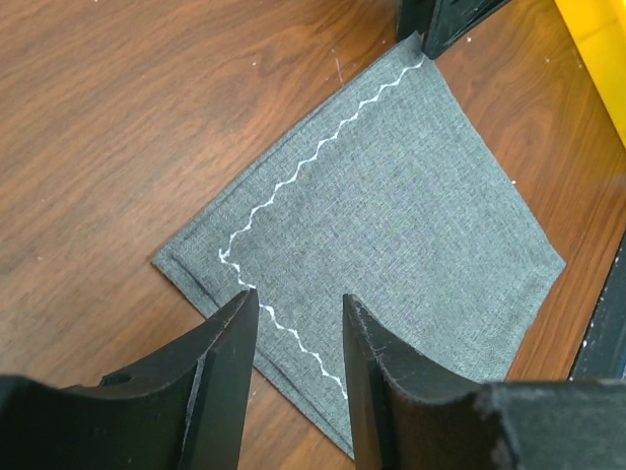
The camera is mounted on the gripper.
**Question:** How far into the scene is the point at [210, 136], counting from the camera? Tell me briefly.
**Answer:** Around 10 inches.

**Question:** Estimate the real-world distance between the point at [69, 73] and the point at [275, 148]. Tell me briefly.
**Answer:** Roughly 5 inches in a straight line.

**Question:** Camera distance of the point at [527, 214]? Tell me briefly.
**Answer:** About 13 inches.

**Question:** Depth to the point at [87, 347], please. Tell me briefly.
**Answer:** Looks like 8 inches.

